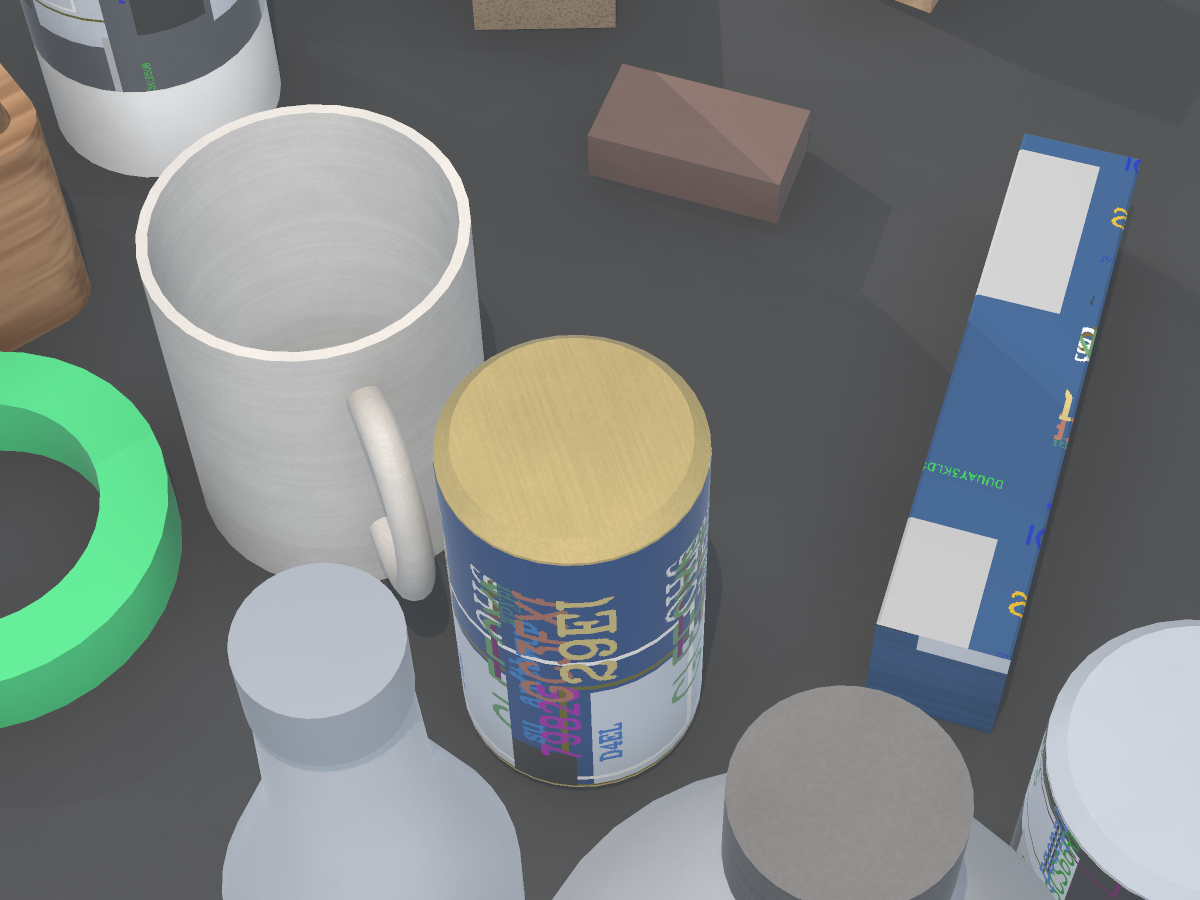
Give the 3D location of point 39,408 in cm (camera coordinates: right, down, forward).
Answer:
(-16.3, -1.2, 66.6)

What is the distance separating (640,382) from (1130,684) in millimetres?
133

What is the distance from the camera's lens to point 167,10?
2.267ft

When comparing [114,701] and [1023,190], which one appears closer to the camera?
[114,701]

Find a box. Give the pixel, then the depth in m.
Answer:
[1002,435], 0.633 m

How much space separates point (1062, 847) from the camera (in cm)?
50.4

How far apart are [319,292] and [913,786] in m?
0.431

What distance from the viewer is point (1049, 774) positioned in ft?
1.651

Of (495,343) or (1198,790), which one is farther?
(495,343)

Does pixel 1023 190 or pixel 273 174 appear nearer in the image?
pixel 273 174

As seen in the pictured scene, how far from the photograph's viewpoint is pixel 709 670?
0.640 meters

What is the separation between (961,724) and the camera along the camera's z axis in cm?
62.8

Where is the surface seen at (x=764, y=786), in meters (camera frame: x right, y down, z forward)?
(0.020, 0.041, 0.277)

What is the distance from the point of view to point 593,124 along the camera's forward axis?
2.406 feet

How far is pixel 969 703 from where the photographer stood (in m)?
0.618

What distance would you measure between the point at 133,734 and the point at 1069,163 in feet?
1.057

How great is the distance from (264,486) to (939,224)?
0.243m

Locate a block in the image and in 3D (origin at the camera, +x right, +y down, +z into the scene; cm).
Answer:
[698, 143], at (3.1, -9.8, 72.8)

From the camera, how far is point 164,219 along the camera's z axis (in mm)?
609
